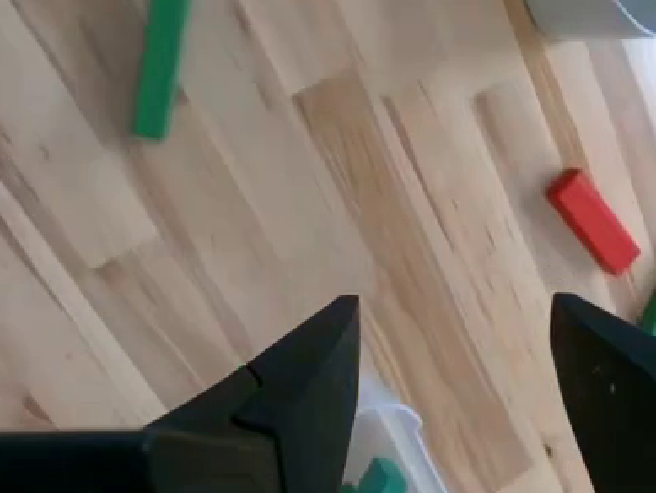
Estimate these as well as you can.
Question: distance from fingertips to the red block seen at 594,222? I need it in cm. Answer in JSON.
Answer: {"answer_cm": 26.9}

